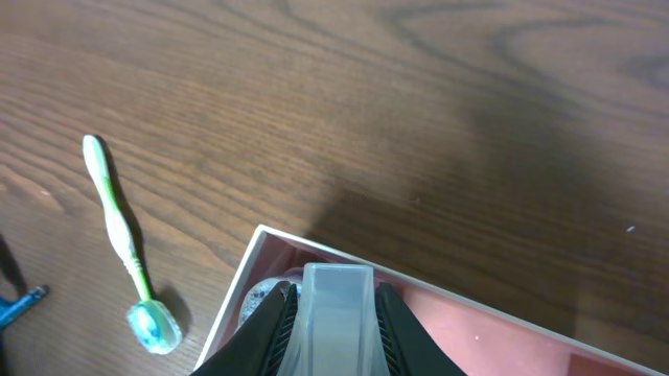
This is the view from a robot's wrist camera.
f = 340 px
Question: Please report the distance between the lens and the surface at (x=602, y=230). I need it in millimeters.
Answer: 231

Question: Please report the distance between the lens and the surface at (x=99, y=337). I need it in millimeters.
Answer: 240

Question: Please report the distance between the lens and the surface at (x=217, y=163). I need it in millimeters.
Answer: 271

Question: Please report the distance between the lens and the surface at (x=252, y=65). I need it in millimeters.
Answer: 296

